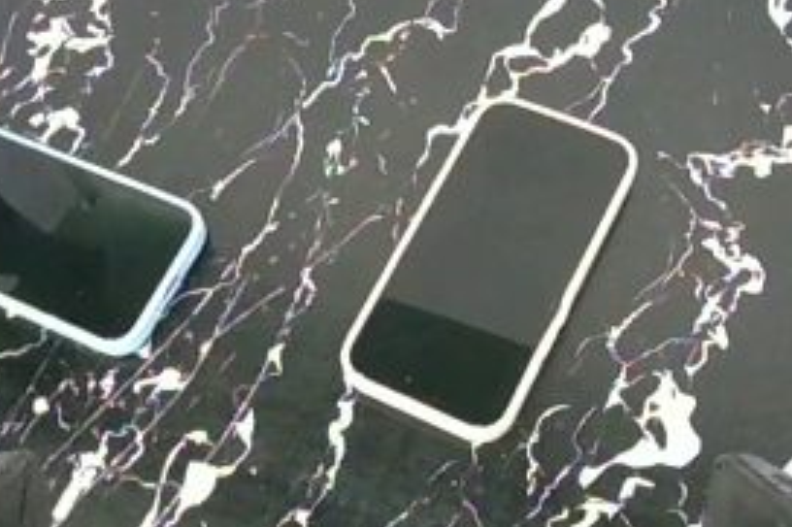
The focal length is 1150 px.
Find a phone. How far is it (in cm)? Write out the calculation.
Pixel: (449, 342)
Edges: (412, 226), (568, 304)
Size in the image = √((568 - 412)² + (304 - 226)²) = 174 px
Physical size ≈ 7.5 cm
Distance = focal length · physical size / size in the image = 1150 · 7.5 / 174 = 49.6 cm
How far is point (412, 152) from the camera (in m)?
0.52
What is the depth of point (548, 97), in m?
0.52
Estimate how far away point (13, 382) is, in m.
0.49
